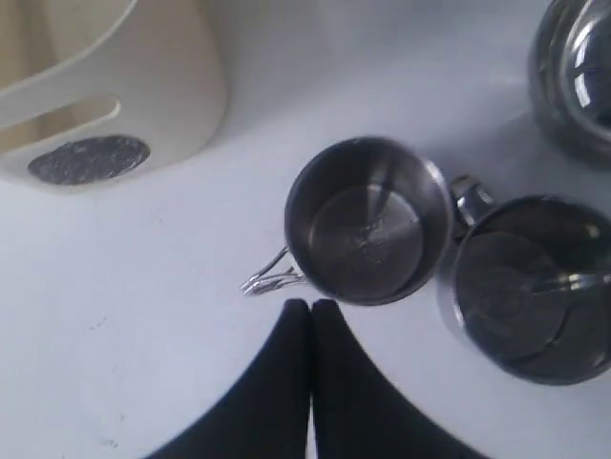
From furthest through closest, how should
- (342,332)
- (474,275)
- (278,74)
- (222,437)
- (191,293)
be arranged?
1. (278,74)
2. (191,293)
3. (474,275)
4. (342,332)
5. (222,437)

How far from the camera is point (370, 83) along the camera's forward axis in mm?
325

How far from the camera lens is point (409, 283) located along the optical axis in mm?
275

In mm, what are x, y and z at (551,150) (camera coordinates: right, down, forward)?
(157, -37, 301)

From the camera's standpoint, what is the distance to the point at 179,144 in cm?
30.1

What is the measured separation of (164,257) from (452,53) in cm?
24.0

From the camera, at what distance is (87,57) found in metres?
0.185

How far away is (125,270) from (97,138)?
10.7 centimetres

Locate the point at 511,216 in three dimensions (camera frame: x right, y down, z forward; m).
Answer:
(0.116, 0.005, 0.264)

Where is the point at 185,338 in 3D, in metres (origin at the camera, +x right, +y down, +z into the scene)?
(-0.077, 0.084, 0.306)

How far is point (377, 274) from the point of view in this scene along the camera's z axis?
0.954ft

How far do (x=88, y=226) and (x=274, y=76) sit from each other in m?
0.168

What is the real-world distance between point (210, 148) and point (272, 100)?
0.055 meters

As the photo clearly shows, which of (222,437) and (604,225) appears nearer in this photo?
(222,437)

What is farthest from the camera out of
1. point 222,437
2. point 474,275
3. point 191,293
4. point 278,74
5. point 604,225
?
point 278,74

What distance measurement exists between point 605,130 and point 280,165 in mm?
191

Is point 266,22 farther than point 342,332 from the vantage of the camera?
Yes

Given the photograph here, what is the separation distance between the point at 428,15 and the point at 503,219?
155 mm

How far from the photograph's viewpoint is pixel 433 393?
280mm

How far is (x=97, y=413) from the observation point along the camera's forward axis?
302 mm

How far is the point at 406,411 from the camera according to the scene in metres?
0.071

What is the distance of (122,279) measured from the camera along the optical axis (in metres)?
0.320

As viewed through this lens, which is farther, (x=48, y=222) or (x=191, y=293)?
(x=48, y=222)
